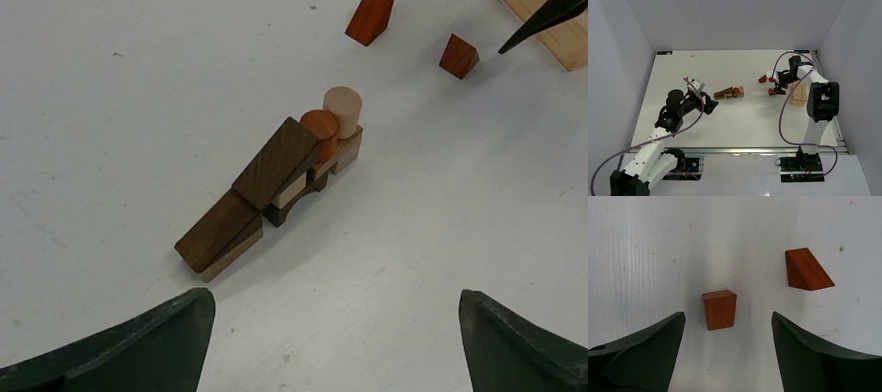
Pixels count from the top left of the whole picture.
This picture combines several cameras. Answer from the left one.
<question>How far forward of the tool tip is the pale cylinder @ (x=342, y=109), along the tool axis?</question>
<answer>0.216 m</answer>
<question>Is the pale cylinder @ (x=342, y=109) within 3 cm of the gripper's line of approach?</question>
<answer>no</answer>
